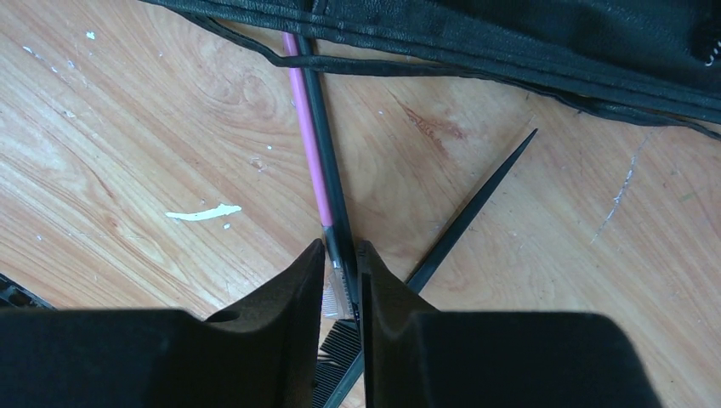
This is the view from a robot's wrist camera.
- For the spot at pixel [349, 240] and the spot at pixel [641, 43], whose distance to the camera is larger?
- the spot at pixel [349, 240]
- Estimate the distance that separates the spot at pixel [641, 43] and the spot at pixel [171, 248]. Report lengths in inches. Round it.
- 7in
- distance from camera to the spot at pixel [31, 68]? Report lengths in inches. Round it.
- 5in
